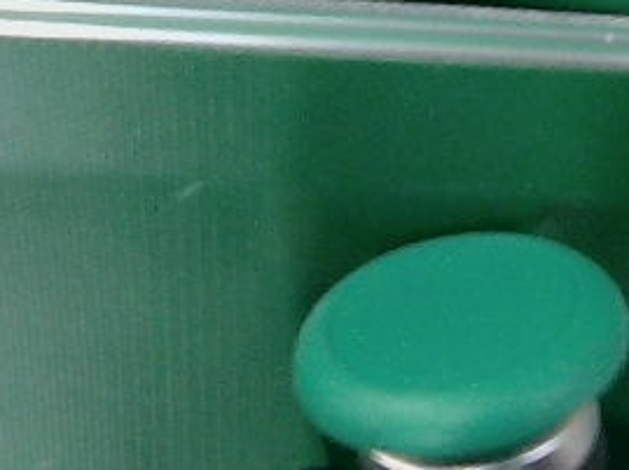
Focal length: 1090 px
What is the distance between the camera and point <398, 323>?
Relative to the camera, point <398, 323> sits at a depth of 13.0 centimeters.
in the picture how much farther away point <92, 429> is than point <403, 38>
The extra depth of point <92, 429> over point <403, 38> is 2.2 centimeters.
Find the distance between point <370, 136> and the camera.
Point <370, 136> has a depth from the camera of 13.5 centimeters.
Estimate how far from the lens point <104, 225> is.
From the viewpoint of this photo, point <104, 225> is 14.3 centimeters away.
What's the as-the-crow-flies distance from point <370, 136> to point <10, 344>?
distance from point <370, 136> to point <10, 344> is roughly 5.7 centimeters
